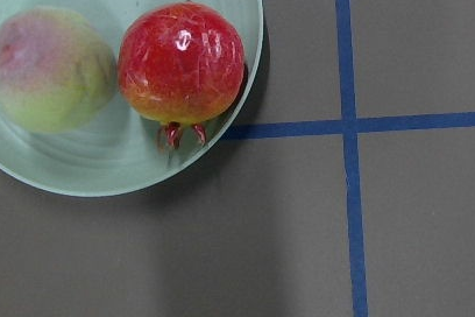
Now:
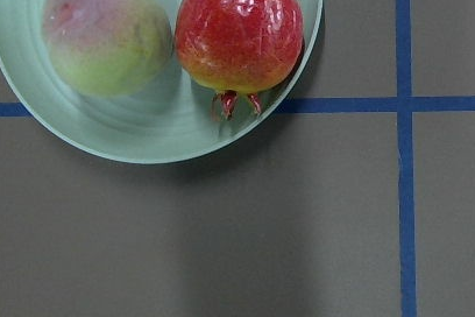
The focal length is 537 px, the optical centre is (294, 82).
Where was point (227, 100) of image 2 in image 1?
[171, 132]
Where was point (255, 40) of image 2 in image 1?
[193, 73]
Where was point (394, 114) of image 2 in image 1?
[339, 136]
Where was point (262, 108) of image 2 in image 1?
[207, 137]
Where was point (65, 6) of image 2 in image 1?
[6, 48]
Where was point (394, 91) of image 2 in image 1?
[338, 114]
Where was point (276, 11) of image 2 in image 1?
[214, 44]
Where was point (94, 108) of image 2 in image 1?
[45, 144]
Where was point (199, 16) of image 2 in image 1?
[138, 53]
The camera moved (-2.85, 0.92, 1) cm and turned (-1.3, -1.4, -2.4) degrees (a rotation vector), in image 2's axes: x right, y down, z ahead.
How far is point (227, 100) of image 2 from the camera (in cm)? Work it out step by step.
In image 1: (171, 132)
Lens distortion: small
With the camera's turn undone = (171, 132) rotated by (1.3, 1.4, 2.4) degrees = (183, 115)
Disparity in x = 183 - 227 = -44 px
Pixels from centre = 183 - 294 = -111 px
Depth = (focal length · move right - pixels from centre · move ahead) / disparity = (537 · (-2.85) - (-111) · 1) / (-44) = (-1530.45 - (-111)) / (-44) = -1419.45 / (-44) = 32.3 cm
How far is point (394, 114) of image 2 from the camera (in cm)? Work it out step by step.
In image 1: (339, 136)
Lens distortion: small
With the camera's turn undone = (339, 136) rotated by (1.3, 1.4, 2.4) degrees = (350, 126)
Disparity in x = 350 - 394 = -44 px
Pixels from centre = 350 - 294 = 56 px
Depth = (focal length · move right - pixels from centre · move ahead) / disparity = (537 · (-2.85) - 56 · 1) / (-44) = (-1530.45 - 56) / (-44) = -1586.45 / (-44) = 36.1 cm
